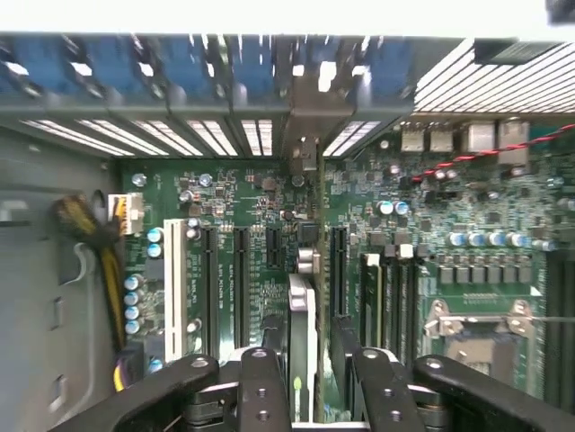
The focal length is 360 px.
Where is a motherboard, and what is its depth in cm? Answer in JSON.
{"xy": [432, 256], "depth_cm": 23.1}
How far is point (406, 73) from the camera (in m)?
0.110
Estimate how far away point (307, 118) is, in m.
0.123
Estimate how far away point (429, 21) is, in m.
0.076
